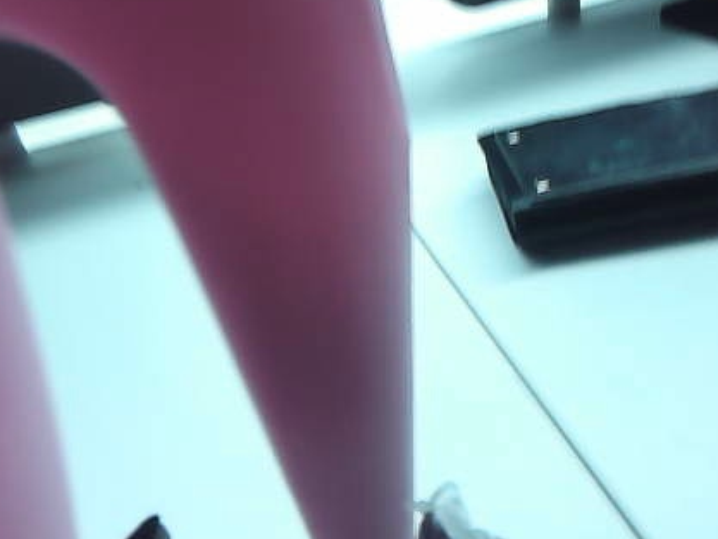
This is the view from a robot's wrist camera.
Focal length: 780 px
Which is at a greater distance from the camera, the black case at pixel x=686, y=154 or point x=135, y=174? Point x=135, y=174.
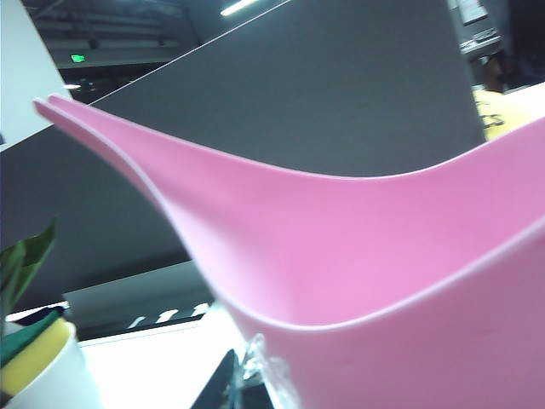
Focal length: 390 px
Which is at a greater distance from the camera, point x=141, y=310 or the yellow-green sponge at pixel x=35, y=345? Point x=141, y=310.
